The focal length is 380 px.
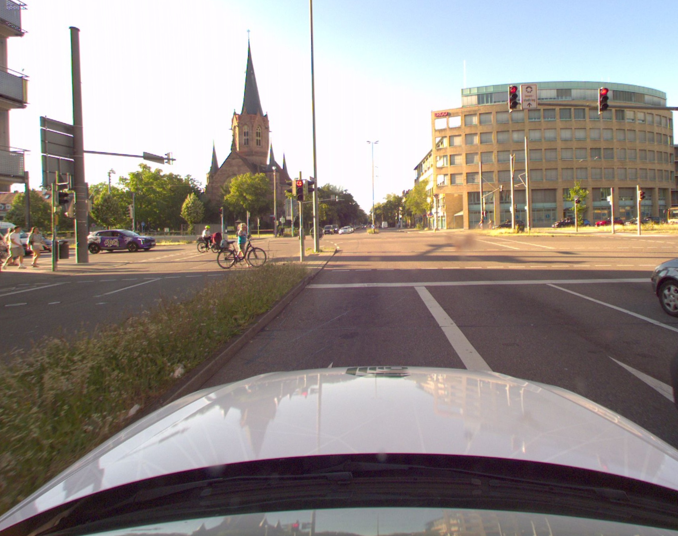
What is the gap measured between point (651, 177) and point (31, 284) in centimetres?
8697

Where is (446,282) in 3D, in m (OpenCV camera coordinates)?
(2.71, 0.34, 9.32)

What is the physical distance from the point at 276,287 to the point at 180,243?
3219 centimetres

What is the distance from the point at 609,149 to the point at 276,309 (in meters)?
77.4

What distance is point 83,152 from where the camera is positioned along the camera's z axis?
65.3 feet

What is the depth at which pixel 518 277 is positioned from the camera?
377 inches

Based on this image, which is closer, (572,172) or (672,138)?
(572,172)

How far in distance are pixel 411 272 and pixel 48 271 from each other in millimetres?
14557

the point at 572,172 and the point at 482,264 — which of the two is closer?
the point at 482,264

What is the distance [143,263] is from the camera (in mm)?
18899

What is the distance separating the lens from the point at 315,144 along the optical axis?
60.8 feet

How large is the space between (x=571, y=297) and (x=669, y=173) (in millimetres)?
87208

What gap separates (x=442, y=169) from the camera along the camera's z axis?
223 feet

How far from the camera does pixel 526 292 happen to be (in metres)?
7.72

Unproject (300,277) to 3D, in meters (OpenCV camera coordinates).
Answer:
(-0.94, 0.20, 10.10)

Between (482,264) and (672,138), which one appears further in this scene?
(672,138)

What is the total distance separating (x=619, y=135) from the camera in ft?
204

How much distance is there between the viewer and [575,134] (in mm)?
61226

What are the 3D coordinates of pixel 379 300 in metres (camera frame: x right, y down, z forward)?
(0.84, 0.60, 7.47)

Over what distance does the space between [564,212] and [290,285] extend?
68.5 metres

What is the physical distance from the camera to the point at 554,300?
273 inches

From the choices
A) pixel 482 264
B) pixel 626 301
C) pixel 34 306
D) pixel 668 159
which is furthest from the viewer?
pixel 668 159

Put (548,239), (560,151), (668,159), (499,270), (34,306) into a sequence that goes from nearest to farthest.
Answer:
(34,306) < (499,270) < (548,239) < (560,151) < (668,159)
